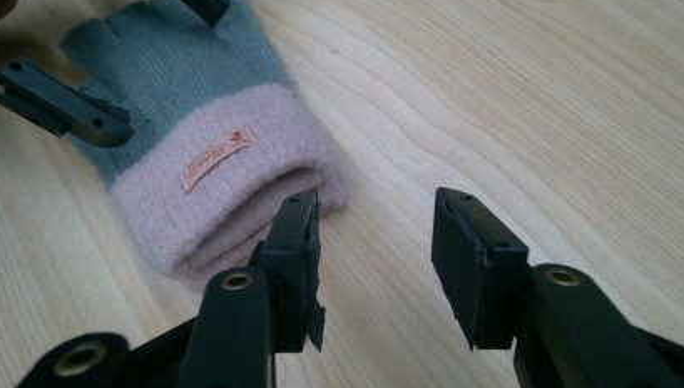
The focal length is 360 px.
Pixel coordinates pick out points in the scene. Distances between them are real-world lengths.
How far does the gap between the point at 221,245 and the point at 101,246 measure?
0.07 m

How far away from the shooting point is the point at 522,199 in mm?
164

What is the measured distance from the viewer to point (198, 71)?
18.7 cm

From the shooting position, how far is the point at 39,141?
0.607 ft

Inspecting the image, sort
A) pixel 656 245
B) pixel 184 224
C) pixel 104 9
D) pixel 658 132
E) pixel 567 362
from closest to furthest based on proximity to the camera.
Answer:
pixel 567 362 < pixel 184 224 < pixel 656 245 < pixel 658 132 < pixel 104 9

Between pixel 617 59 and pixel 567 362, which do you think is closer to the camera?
pixel 567 362

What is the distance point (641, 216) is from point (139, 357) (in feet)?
0.64

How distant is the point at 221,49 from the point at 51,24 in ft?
0.37

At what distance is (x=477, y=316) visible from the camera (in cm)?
7.5

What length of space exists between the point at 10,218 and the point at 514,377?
0.755 feet

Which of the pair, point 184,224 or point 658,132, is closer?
point 184,224

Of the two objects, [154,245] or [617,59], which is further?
[617,59]

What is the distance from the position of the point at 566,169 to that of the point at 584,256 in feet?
0.14

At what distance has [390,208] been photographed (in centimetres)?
16.5

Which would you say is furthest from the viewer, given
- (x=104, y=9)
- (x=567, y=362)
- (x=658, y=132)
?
(x=104, y=9)

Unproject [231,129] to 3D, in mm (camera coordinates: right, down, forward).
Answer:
(-43, -25, 140)

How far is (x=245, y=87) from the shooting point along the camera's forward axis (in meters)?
0.18

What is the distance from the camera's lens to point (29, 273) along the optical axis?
160 mm

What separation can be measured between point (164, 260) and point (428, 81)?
15.0 cm

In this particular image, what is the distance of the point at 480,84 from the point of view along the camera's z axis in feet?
0.62

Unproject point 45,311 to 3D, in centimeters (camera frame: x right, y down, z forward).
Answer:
(-12.5, 5.0, 15.3)

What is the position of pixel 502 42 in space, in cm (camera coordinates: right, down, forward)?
(8.9, -8.4, 19.9)

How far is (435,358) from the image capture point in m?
0.14
